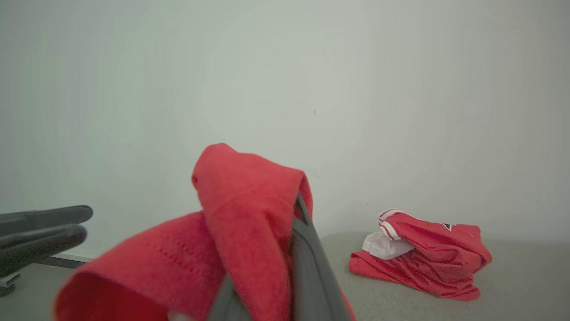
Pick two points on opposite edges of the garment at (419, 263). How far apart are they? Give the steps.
Actual size ~ 10.7 cm
Opposite edges: (413, 287), (430, 222)
Apparent size = sqrt((430 - 413)**2 + (287 - 222)**2) = 67 px
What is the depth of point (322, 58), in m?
0.515
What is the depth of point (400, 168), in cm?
59.8
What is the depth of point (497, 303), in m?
0.292
